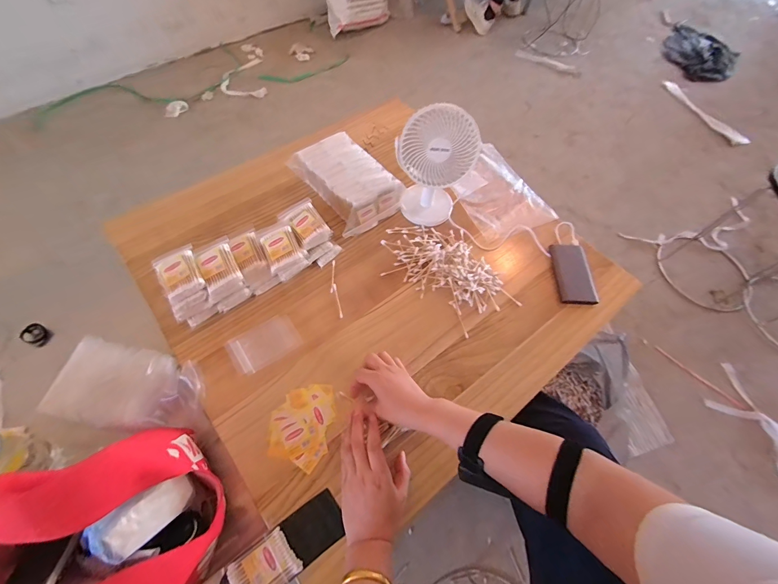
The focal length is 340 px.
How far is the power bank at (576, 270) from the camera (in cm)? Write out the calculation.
Edge pixels: (565, 244), (580, 304)
Real size ≈ 12.5 cm
Size in the image = √((580 - 565)² + (304 - 244)²) = 62 px
Depth = focal length · real size / size in the image = 340 · 12.5 / 62 = 68.5 cm
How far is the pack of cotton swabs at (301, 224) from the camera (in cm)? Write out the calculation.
Edge pixels: (292, 206), (319, 245)
Real size ≈ 8.8 cm
Size in the image = √((319 - 292)² + (245 - 206)²) = 47 px
Depth = focal length · real size / size in the image = 340 · 8.8 / 47 = 63.7 cm
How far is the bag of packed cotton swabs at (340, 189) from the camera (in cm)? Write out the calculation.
Edge pixels: (319, 141), (382, 221)
Real size ≈ 21.8 cm
Size in the image = √((382 - 319)² + (221 - 141)²) = 102 px
Depth = focal length · real size / size in the image = 340 · 21.8 / 102 = 72.7 cm
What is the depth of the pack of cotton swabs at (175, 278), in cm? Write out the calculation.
Edge pixels: (167, 253), (186, 298)
Real size ≈ 7.8 cm
Size in the image = √((186 - 167)² + (298 - 253)²) = 49 px
Depth = focal length · real size / size in the image = 340 · 7.8 / 49 = 54.1 cm
